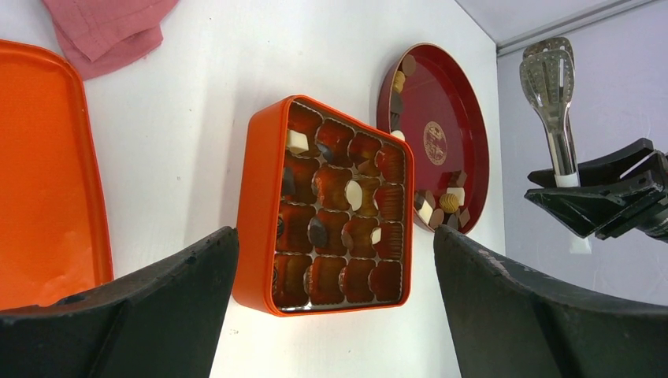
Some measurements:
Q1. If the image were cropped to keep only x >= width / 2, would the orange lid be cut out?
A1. yes

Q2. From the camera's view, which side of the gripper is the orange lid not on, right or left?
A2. right

